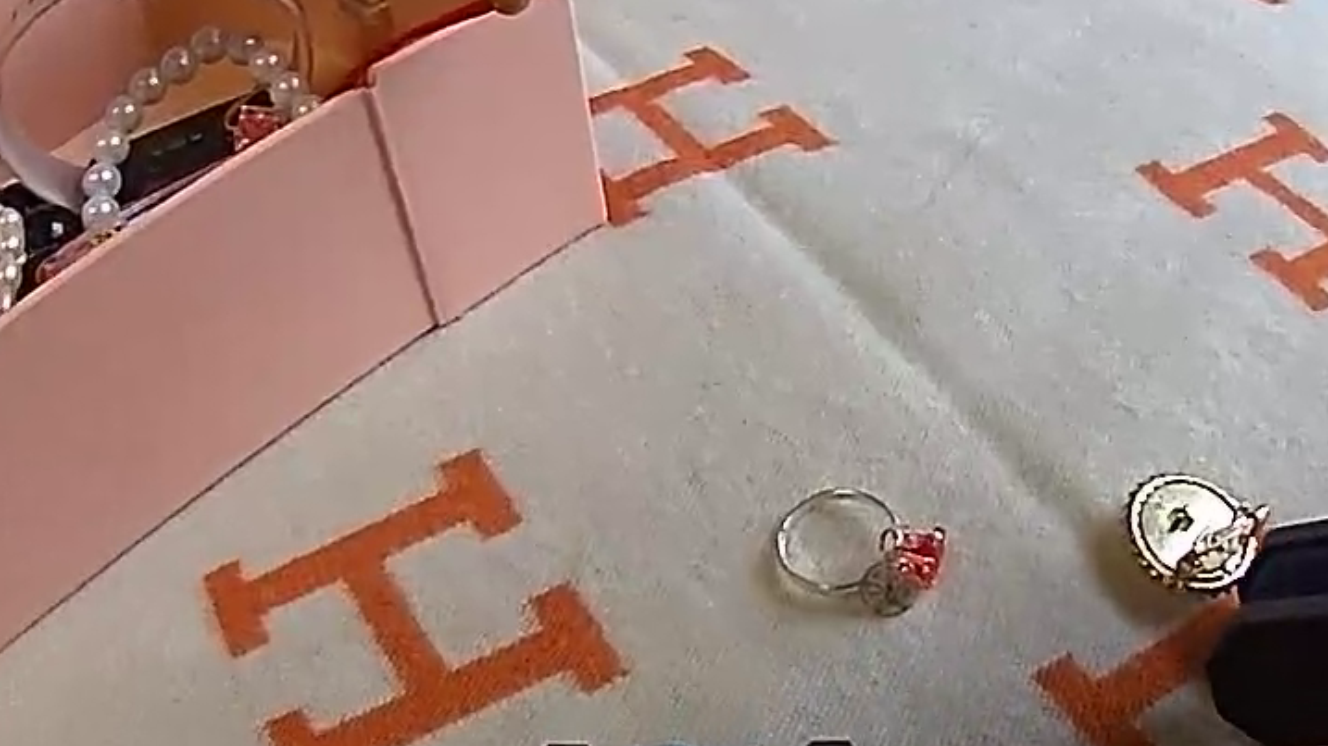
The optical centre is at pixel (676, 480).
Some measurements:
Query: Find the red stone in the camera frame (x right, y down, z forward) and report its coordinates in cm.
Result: [2.4, 0.7, 14.9]
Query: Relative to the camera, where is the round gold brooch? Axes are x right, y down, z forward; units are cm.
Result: [6.8, 0.5, 14.3]
